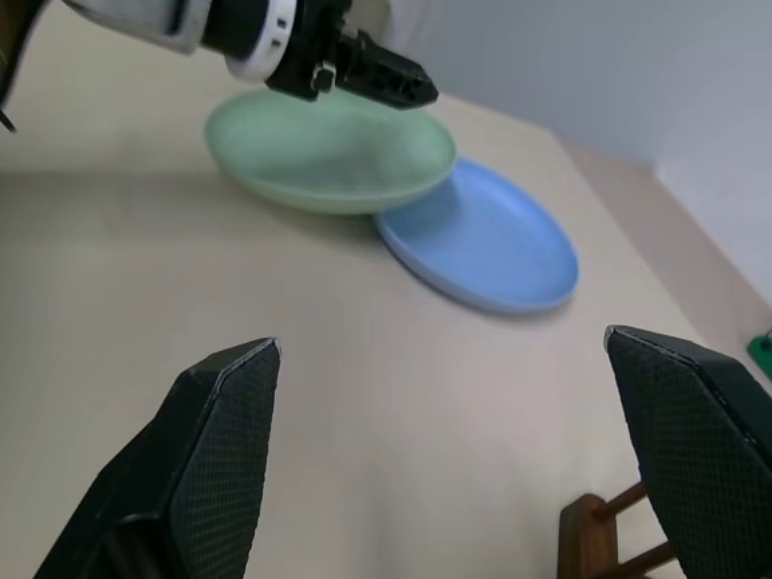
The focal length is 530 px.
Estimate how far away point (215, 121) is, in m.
0.385
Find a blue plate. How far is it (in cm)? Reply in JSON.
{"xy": [477, 240], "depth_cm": 44.2}
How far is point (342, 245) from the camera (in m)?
0.372
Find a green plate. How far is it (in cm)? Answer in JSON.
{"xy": [362, 154], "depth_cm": 44.4}
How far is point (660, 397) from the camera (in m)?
0.082
